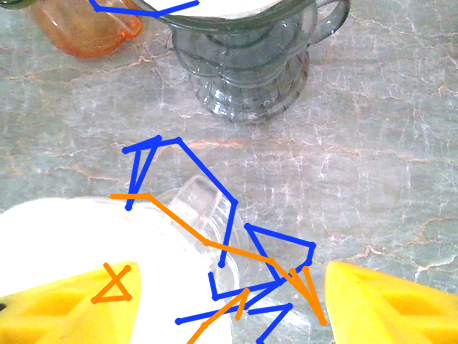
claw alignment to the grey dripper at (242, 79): right 0.006 m, up 0.047 m
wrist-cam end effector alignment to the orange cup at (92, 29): left 0.126 m, up 0.077 m
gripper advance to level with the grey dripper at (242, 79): 0.111 m
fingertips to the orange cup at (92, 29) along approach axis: 0.212 m
